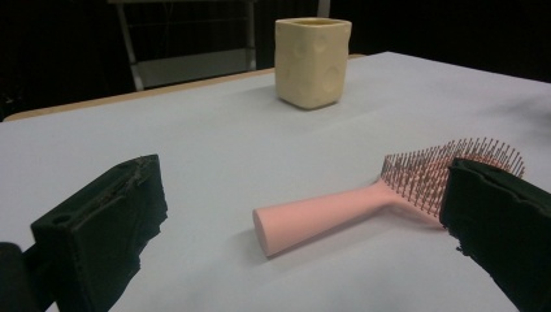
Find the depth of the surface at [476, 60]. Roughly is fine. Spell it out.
Seventy-eight centimetres.
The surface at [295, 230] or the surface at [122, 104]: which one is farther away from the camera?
The surface at [122, 104].
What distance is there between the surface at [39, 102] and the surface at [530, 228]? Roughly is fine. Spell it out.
Two hundred five centimetres.
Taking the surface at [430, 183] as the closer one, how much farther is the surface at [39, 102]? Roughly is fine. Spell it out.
One hundred thirty-three centimetres.
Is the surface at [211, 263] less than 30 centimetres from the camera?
Yes.
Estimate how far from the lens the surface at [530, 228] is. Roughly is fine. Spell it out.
Six centimetres.
